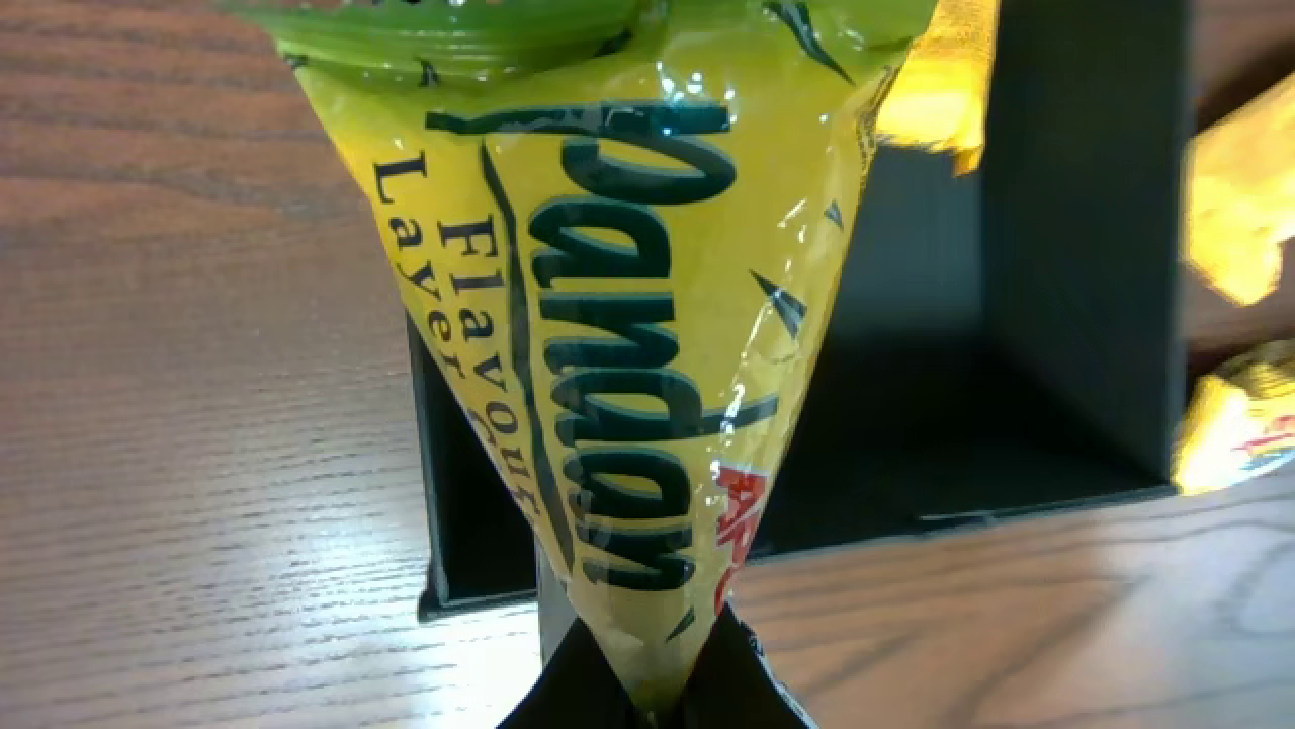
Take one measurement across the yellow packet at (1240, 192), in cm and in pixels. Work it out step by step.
Real span ≈ 7.1 cm
Edges: (1240, 110), (1240, 302)
Span in the image = 302 − 110 = 192 px
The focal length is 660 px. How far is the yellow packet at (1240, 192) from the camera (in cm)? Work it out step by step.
Depth = focal length × real span / span in the image = 660 × 7.1 / 192 = 24.4 cm
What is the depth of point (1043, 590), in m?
0.27
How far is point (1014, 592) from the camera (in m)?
0.27
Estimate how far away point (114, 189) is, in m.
0.18
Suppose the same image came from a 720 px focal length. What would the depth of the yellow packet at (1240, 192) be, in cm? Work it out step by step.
Depth = focal length × real span / span in the image = 720 × 7.1 / 192 = 26.6 cm
